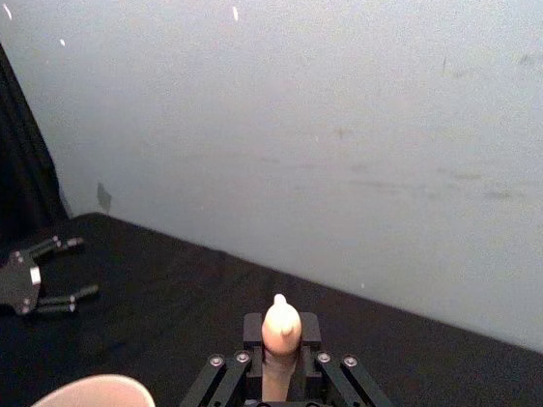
How much distance separates the camera from the spot at column 52, row 339, in centimetres? Leave out the unit. -> 49.7
How far away from the viewer does the spot at column 240, row 24 sit, in centimetres? Leave out the unit. -> 44.7
Is the spot at column 502, row 392 set back farther from the camera than the spot at column 185, row 340? -> No.
